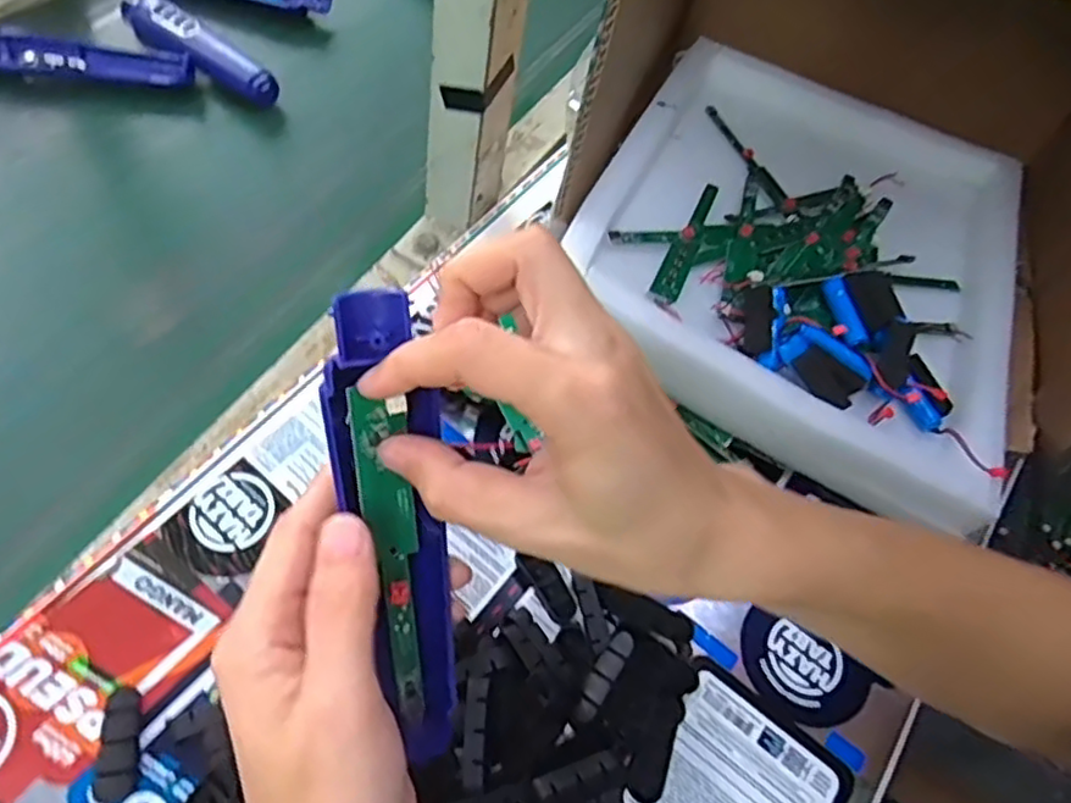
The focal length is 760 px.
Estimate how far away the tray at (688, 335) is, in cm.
53.7
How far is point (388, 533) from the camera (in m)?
0.275
